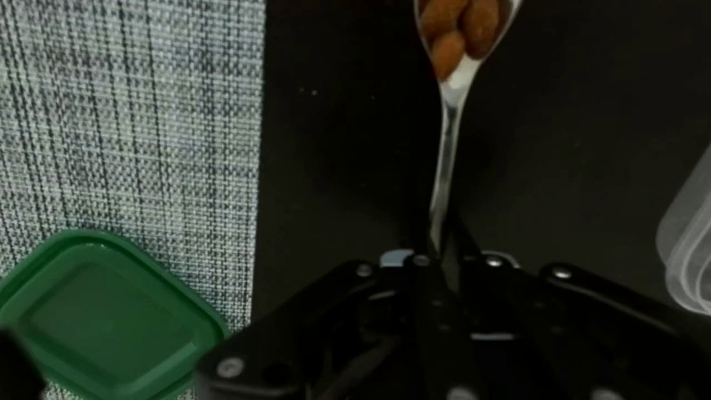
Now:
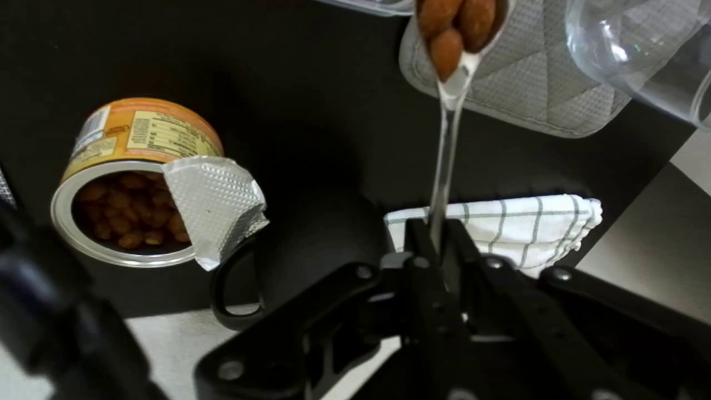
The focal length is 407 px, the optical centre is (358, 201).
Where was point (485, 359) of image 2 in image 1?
on the gripper
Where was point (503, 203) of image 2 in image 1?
out of view
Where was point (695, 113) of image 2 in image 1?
out of view
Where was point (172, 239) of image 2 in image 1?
out of view
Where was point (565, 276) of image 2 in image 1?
on the gripper
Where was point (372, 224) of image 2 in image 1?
out of view
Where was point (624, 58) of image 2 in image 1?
out of view
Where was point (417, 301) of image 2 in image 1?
on the gripper
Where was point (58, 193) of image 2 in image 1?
out of view
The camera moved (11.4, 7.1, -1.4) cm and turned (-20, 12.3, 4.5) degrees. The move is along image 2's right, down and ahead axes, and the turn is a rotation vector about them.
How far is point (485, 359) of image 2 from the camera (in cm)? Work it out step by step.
Same point in image 1: it moves with the camera, so can't triangulate
Estimated depth ≈ 8.8 cm
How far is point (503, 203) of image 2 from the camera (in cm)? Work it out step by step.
Same point in image 1: out of view, so can't triangulate
Estimated depth ≈ 38.2 cm
